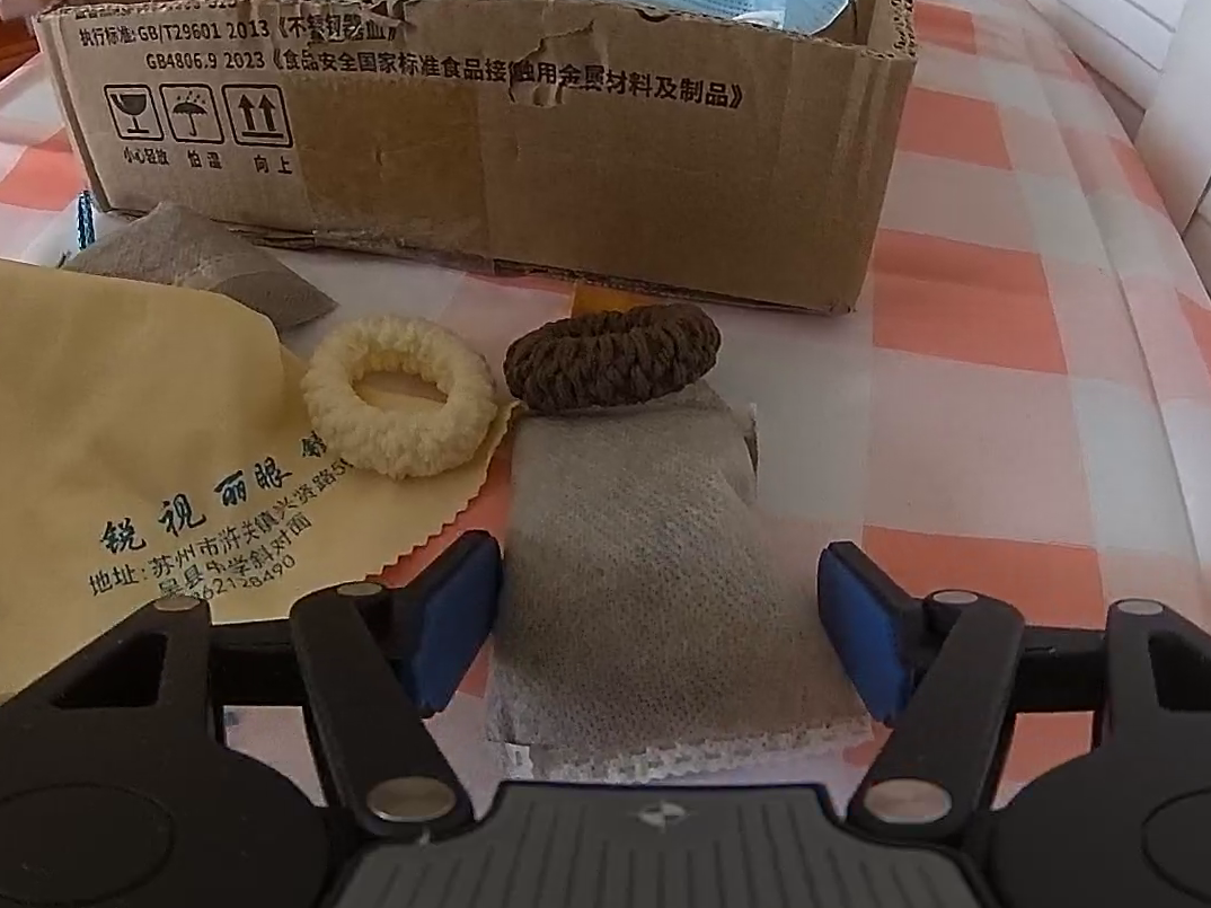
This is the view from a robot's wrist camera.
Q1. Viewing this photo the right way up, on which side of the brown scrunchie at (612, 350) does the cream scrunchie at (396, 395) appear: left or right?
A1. left

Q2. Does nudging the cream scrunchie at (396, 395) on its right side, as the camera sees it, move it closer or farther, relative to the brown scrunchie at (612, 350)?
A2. farther

